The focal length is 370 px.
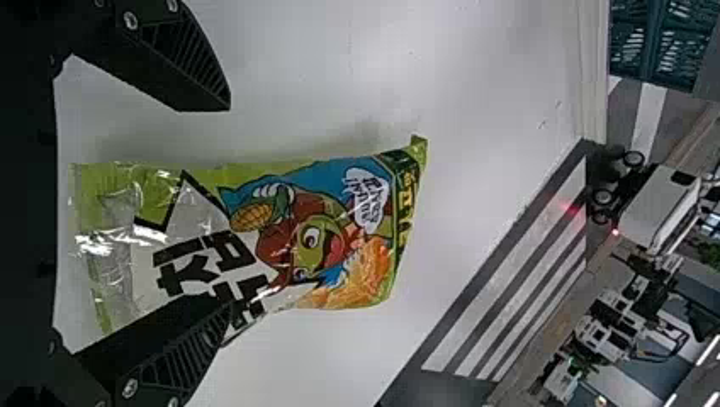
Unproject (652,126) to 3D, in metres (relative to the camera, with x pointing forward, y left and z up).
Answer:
(4.110, -3.228, 0.852)

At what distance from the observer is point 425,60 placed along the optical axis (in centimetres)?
30.8

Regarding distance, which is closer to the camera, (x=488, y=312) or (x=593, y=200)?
(x=488, y=312)

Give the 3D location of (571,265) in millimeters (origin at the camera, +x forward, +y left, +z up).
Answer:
(4875, -2732, -846)

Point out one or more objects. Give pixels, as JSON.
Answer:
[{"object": "green bag", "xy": [330, 238]}]

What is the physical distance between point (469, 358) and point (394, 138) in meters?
4.05

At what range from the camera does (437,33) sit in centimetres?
30.2

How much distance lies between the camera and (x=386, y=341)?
0.52m

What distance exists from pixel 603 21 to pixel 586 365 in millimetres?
9851

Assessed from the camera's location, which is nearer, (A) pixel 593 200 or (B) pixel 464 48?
(B) pixel 464 48

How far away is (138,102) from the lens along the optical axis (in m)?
0.19

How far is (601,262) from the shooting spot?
5.69 m

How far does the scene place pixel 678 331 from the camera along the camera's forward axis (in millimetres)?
9153

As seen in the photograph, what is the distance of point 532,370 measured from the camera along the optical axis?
6239 mm

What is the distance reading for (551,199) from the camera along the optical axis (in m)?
3.05

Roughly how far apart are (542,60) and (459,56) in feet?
0.52

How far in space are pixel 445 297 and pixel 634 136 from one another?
4.26 m

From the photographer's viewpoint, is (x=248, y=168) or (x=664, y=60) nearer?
(x=248, y=168)
